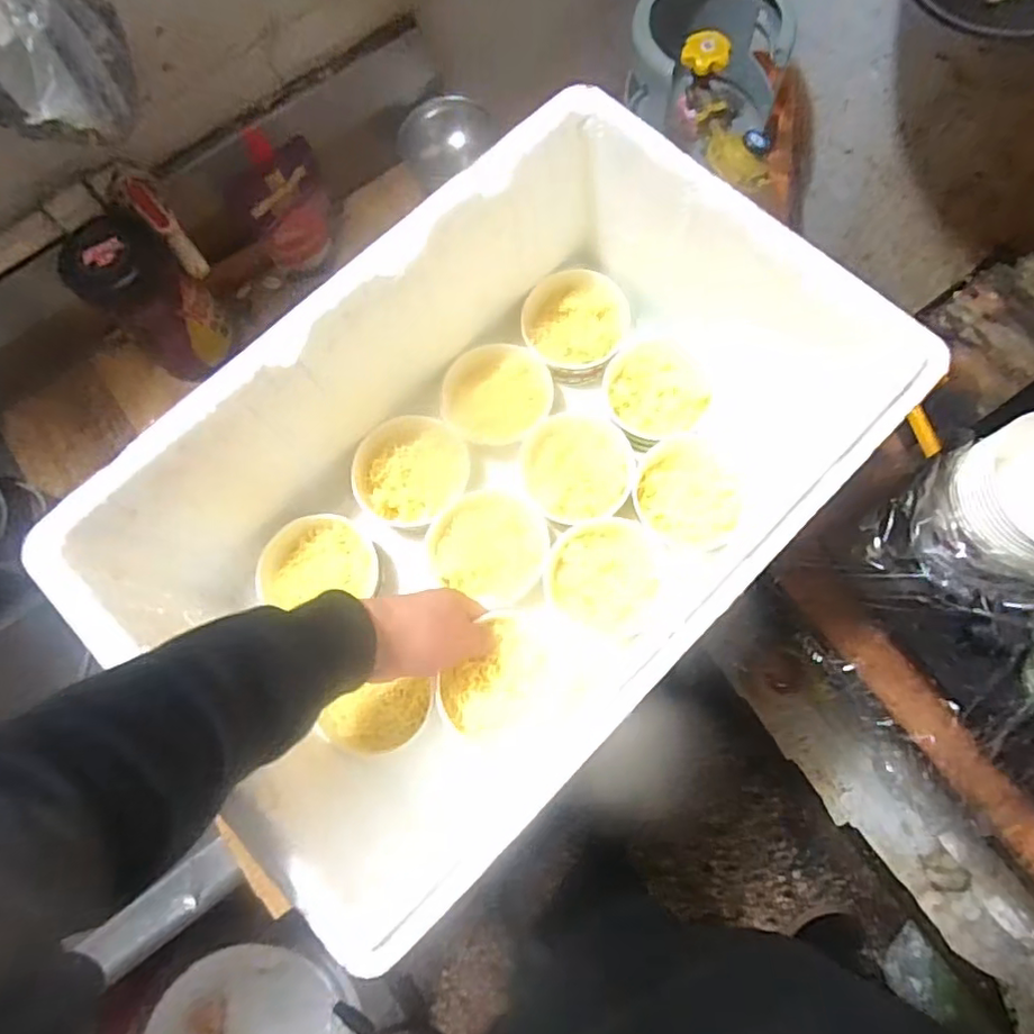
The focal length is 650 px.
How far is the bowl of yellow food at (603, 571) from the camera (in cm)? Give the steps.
Opposite edges: (612, 517), (613, 639)
Physical span ≈ 10.7 cm
Apparent span = sqrt((613 - 612)^2 + (639 - 517)^2) = 122 px
Distance from the camera = focal length * physical span / apparent span = 650 * 10.7 / 122 = 57.0 cm
